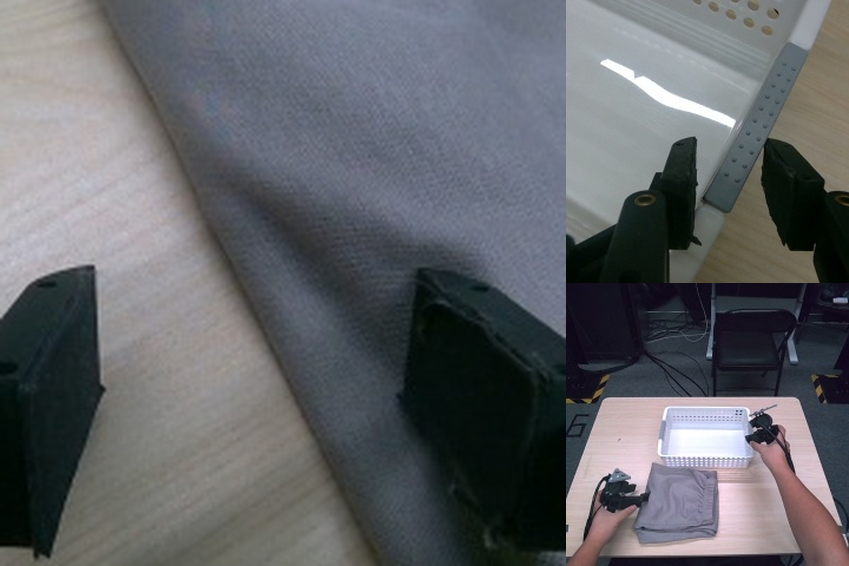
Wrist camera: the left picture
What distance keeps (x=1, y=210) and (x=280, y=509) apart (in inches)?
3.16

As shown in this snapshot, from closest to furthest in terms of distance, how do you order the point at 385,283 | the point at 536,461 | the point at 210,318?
the point at 536,461 < the point at 385,283 < the point at 210,318

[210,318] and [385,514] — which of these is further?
[210,318]

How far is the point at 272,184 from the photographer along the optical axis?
0.328ft

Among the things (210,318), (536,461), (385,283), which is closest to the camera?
(536,461)

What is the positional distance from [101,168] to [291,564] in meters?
0.09

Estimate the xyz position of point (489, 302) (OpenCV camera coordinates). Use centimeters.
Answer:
(2.8, 0.3, 8.7)

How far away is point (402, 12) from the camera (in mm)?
109

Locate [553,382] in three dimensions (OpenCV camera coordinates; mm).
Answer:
(30, 11, 71)

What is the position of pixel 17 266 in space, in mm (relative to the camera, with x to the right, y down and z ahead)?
(-53, -3, 114)

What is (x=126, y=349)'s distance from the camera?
11.4 centimetres

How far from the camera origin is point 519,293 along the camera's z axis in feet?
0.31

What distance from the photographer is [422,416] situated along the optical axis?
93mm

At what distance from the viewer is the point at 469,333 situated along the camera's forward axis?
82 mm

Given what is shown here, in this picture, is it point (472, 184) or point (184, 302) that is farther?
point (184, 302)

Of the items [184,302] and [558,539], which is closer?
[558,539]

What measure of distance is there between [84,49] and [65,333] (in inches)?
3.66

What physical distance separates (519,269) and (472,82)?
3.2 centimetres

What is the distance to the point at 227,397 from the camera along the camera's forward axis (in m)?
0.12

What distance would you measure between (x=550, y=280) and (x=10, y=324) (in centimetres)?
8.0

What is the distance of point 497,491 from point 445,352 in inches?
0.75

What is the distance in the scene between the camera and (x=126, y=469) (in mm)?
104

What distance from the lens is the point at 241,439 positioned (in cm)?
11.2
